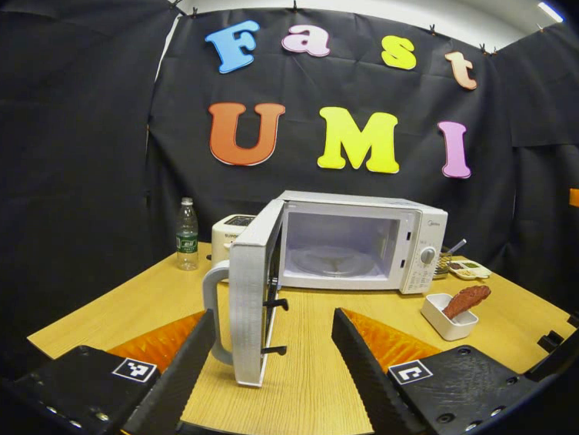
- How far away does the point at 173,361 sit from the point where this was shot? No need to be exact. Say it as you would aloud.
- seventy-nine millimetres
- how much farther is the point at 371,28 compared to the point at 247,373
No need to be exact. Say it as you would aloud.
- five hundred ninety-three millimetres
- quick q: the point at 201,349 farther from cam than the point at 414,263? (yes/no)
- no
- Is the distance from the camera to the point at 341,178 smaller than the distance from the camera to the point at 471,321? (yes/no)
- no
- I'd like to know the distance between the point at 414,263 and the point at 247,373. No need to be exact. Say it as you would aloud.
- four hundred thirty millimetres
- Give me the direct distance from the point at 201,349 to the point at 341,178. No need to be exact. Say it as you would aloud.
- eight hundred eighty-six millimetres
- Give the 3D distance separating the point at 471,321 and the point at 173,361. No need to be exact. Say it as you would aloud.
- four hundred ninety-four millimetres
